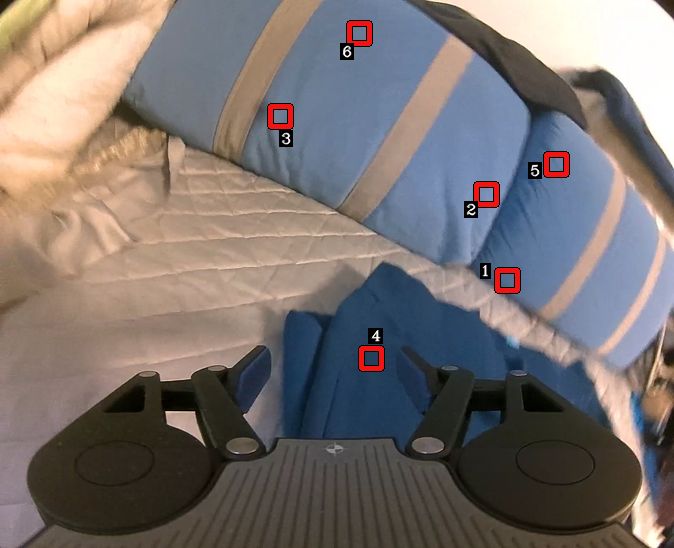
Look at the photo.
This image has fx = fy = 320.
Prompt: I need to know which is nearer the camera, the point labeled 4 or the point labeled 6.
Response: point labeled 4

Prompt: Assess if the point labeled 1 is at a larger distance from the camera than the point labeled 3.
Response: Yep

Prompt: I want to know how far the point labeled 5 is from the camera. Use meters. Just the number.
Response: 0.370

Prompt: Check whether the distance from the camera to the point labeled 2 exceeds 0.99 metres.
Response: Nope

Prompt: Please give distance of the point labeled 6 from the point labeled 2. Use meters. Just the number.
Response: 0.282

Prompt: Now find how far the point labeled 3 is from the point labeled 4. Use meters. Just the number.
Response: 0.299

